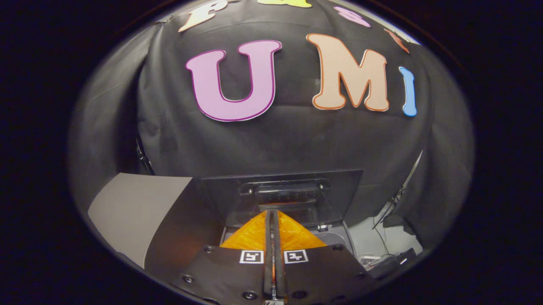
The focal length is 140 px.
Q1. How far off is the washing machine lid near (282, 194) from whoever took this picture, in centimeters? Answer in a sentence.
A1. The distance between the lens and the washing machine lid near (282, 194) is 30.0 centimeters.

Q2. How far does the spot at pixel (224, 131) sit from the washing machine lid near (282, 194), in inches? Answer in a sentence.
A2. The straight-line distance between the washing machine lid near (282, 194) and the spot at pixel (224, 131) is 12.4 inches.

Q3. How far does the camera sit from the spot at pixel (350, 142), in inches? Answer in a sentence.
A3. The spot at pixel (350, 142) lies at roughly 18.0 inches from the camera.

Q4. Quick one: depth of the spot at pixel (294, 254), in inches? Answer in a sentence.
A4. The spot at pixel (294, 254) is at a depth of 2.4 inches.

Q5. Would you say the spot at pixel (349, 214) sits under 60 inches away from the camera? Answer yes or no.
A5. yes

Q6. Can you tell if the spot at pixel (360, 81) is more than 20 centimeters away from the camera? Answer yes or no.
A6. yes

